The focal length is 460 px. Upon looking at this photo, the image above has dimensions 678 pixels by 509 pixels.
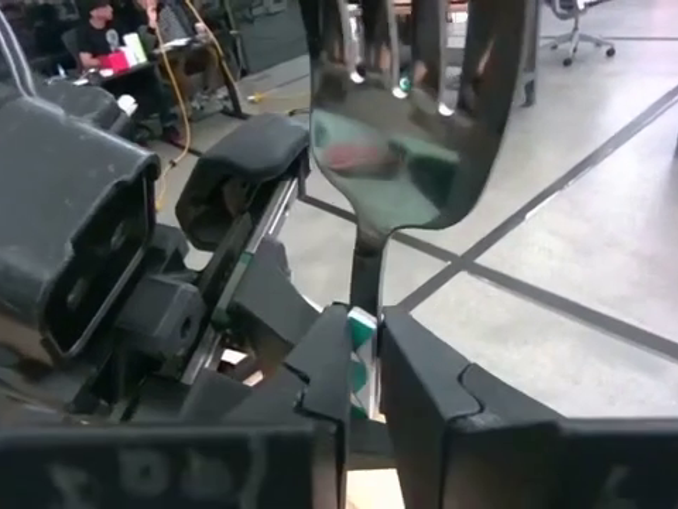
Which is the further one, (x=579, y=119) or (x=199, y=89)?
(x=199, y=89)

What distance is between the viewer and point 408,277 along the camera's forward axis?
6.981 feet

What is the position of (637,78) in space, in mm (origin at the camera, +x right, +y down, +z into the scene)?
(2253, -1327, 3481)

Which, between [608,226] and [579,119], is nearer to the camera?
[608,226]

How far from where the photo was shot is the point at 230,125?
4.401m

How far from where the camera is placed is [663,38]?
158.37 inches

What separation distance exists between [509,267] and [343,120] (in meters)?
2.102

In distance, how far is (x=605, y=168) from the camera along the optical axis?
8.487 feet

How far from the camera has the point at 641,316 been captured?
1.716m

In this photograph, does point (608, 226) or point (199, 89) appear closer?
point (608, 226)

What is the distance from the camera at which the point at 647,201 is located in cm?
228.9

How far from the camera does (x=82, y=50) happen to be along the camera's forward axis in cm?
368.0

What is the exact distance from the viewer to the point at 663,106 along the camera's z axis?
3.067 meters

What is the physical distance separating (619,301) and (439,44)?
2.025m

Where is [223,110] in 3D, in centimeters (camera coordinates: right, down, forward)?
(-119.9, -148.8, 474.4)

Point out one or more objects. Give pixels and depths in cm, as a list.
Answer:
- shiny steel spoon (410, 127): 9.7 cm

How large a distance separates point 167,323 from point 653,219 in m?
2.542

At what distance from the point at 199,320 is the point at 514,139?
10.740ft
